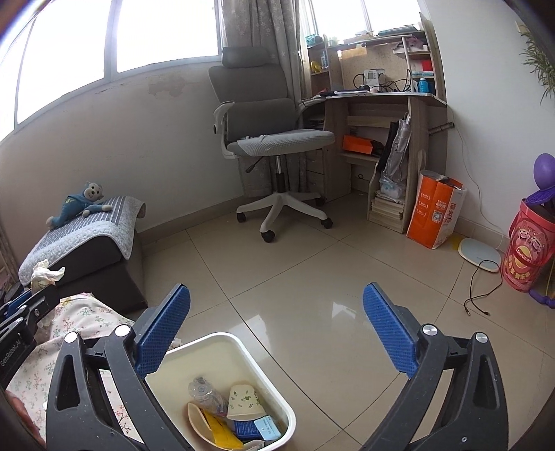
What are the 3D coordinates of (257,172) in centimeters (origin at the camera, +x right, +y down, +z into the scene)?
(-13.3, -35.3, 135.5)

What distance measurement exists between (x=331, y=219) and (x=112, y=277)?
1.05 metres

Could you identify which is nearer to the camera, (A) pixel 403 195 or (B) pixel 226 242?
(A) pixel 403 195

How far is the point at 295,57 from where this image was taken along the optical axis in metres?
1.07

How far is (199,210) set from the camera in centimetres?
134.0

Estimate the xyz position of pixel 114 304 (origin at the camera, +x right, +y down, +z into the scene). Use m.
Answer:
(-0.635, 0.301, 0.612)

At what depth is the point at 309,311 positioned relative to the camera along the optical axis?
2.187ft

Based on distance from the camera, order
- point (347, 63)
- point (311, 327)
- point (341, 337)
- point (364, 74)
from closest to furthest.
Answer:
point (341, 337) < point (311, 327) < point (364, 74) < point (347, 63)

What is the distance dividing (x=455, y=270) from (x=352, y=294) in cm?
50.2

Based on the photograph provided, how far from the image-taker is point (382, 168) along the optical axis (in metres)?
0.99

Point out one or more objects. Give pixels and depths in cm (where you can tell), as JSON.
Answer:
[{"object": "black cable", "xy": [471, 287]}, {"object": "tissue wad", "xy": [45, 273]}, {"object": "trash bin", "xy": [273, 392], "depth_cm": 22.4}, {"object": "orange bag", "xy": [433, 215], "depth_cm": 78.0}]

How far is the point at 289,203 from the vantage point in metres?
1.20

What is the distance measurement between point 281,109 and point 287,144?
0.45 m

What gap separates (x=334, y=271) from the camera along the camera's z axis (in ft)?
2.71

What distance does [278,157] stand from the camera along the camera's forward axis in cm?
113.3

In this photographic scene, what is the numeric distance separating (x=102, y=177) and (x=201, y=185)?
2.132 ft

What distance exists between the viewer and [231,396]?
1.126 ft

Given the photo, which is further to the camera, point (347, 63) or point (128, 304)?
point (347, 63)
